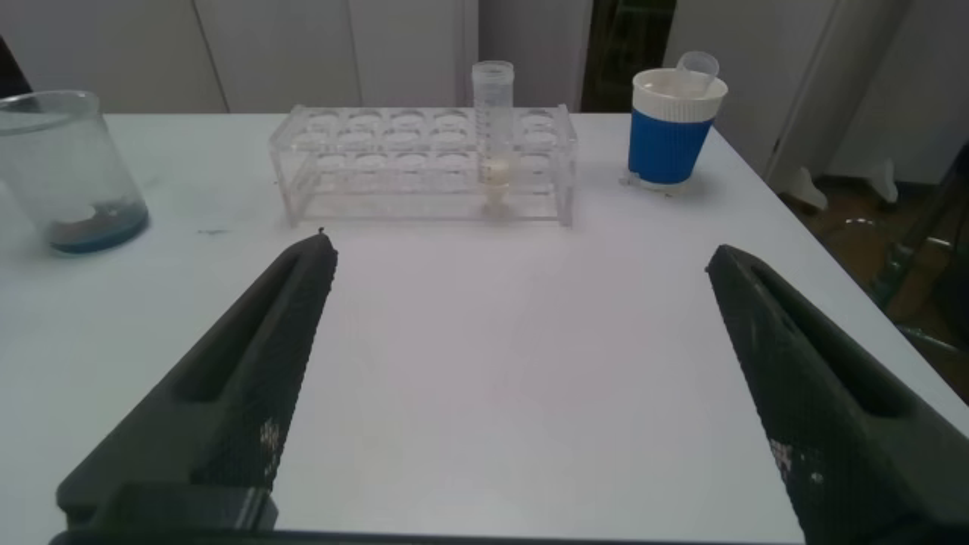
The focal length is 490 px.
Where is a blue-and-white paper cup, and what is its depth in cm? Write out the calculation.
Pixel: (671, 118)
Edges: (631, 121), (704, 138)
Apparent size = √((704 - 631)² + (138 - 121)²) = 75 px
Real size ≈ 6.3 cm
Distance from the camera = focal length × real size / apparent size = 490 × 6.3 / 75 = 41.2 cm
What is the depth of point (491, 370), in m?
0.293
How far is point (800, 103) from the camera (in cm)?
142.4
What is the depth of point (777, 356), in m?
0.093
